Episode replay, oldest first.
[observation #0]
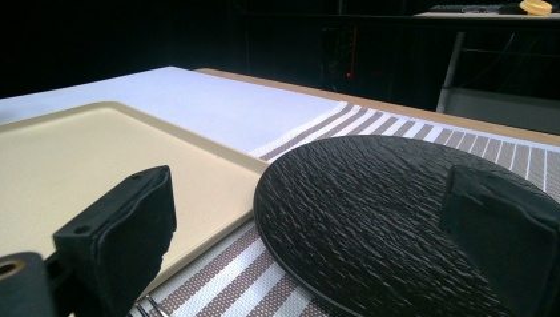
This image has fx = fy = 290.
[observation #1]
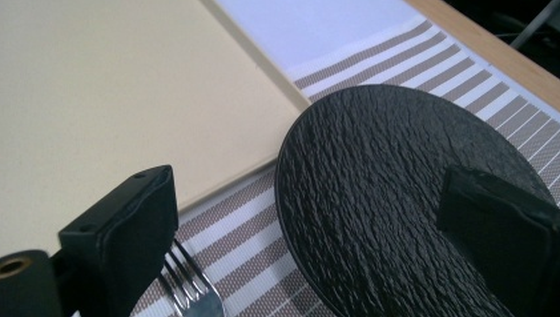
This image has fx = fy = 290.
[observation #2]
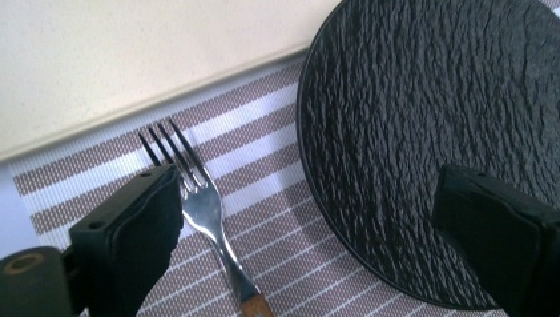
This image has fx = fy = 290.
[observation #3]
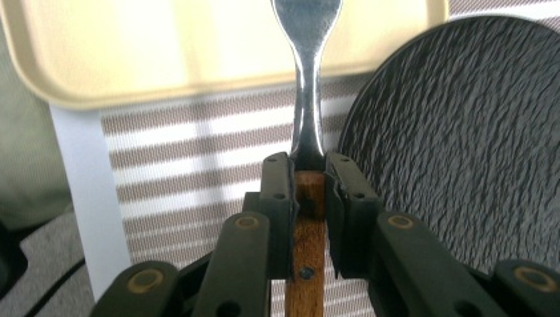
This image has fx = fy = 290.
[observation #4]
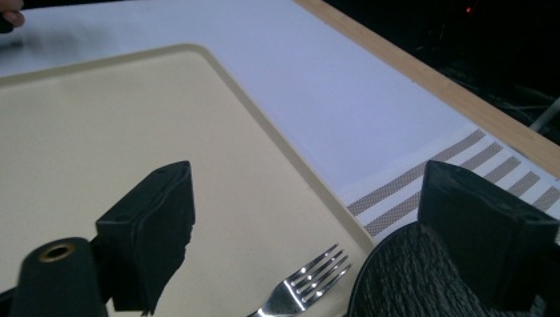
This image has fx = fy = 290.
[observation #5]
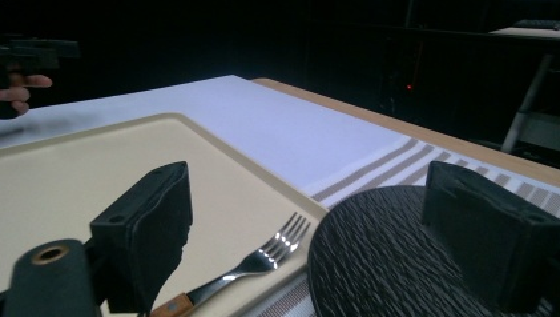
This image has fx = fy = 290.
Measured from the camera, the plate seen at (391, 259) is 217 millimeters away.
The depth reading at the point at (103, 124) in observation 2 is 158 millimeters.
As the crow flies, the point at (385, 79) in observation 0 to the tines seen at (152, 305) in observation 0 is 1907 millimeters.
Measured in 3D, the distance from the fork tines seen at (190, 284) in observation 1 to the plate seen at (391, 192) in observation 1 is 155 millimeters.
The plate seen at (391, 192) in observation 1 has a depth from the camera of 219 millimeters.
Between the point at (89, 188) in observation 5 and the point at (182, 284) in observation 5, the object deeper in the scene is the point at (89, 188) in observation 5.
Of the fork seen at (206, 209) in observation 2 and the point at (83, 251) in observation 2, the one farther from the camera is the fork seen at (206, 209) in observation 2.
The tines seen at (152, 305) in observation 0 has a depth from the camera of 161 millimeters.
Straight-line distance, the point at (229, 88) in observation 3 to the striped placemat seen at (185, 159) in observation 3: 55 millimeters.
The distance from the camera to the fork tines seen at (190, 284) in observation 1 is 177 millimeters.
